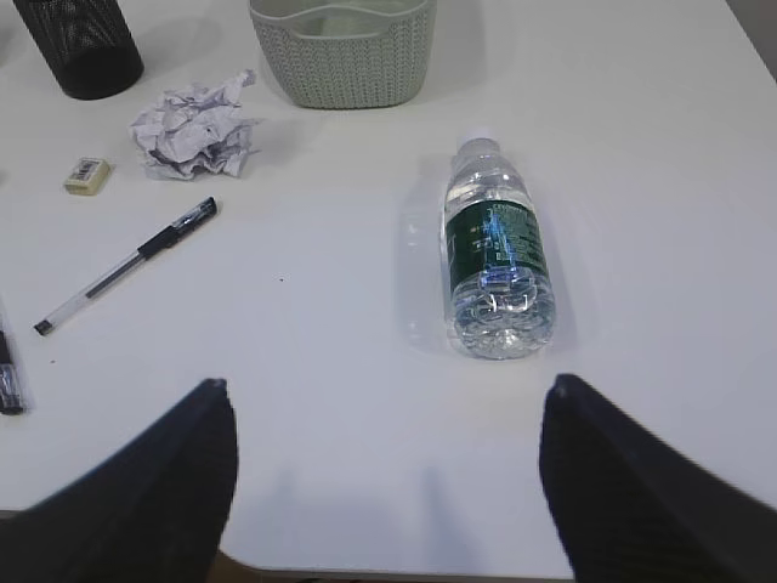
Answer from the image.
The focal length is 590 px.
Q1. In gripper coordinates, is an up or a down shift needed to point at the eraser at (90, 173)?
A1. Down

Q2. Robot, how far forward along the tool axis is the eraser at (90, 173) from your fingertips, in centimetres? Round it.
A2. About 38 cm

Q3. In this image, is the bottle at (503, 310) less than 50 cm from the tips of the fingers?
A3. Yes

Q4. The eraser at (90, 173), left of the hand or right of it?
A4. Left

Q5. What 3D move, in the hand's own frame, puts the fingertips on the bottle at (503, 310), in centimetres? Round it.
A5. Right by 7 cm; down by 9 cm; forward by 20 cm

